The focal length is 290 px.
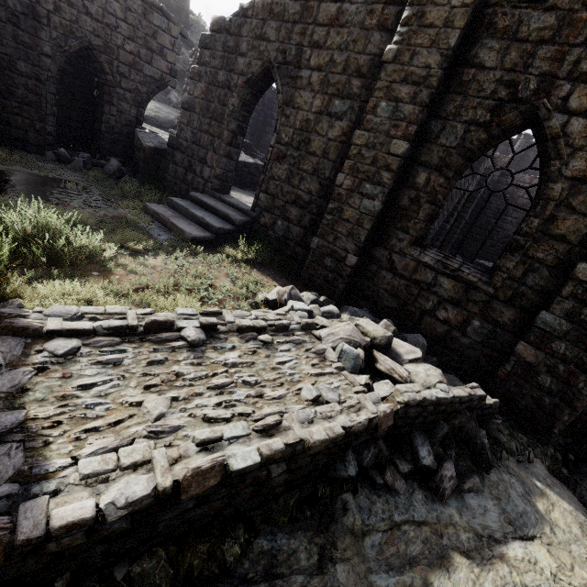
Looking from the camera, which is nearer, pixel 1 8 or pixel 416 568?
pixel 416 568

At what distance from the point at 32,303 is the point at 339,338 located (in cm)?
420

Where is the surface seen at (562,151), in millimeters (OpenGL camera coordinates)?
(4701, 2474, -5125)

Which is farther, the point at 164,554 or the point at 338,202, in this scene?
the point at 338,202

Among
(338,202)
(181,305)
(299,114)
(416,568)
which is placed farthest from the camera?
(299,114)

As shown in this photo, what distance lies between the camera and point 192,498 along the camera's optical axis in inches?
82.6

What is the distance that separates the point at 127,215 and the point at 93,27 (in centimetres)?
782

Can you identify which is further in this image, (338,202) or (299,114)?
(299,114)

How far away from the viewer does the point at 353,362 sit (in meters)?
4.40

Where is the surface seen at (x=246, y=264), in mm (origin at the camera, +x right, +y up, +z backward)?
(-1260, 771, -7832)

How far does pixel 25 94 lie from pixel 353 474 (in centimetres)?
1455

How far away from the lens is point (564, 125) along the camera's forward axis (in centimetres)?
510

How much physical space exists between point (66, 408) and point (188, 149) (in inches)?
416

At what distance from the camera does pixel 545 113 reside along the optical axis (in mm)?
5227

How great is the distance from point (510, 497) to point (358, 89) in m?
8.39

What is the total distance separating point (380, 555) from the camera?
9.43 ft

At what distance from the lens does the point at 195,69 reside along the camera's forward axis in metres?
9.89

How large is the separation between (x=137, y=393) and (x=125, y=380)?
0.60 ft

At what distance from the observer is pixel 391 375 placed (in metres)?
4.47

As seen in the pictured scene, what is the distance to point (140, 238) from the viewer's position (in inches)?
267

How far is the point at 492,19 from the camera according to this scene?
18.0ft

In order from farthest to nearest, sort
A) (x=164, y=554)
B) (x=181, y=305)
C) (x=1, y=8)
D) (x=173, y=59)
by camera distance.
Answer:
(x=173, y=59) → (x=1, y=8) → (x=181, y=305) → (x=164, y=554)

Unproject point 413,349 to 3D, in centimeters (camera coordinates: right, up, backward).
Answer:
(206, -97, -505)
